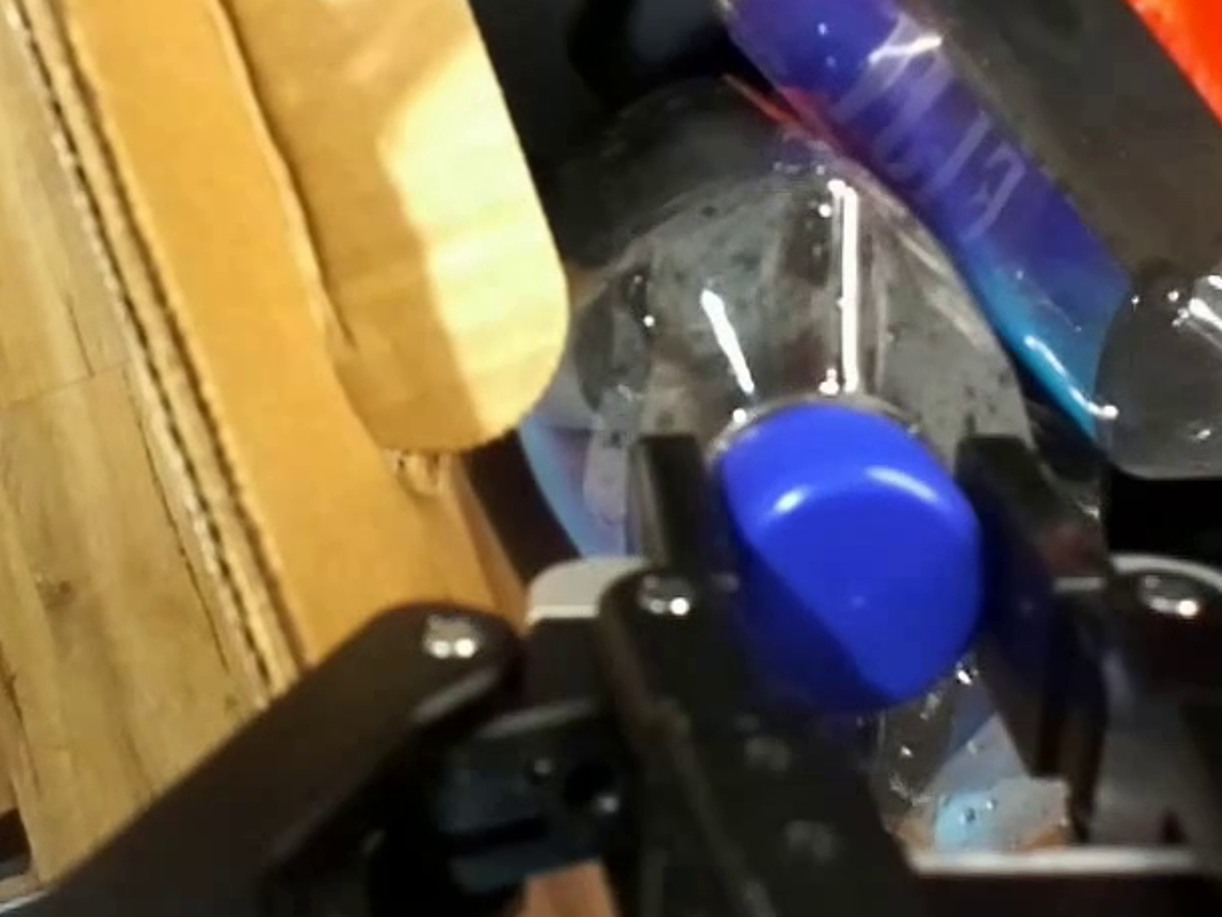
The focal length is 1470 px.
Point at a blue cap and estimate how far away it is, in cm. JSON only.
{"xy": [849, 507], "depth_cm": 15.1}
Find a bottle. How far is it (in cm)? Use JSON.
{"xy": [1009, 5], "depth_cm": 22.0}
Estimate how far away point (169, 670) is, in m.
1.378
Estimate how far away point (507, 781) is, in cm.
11.7
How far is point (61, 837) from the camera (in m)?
1.394
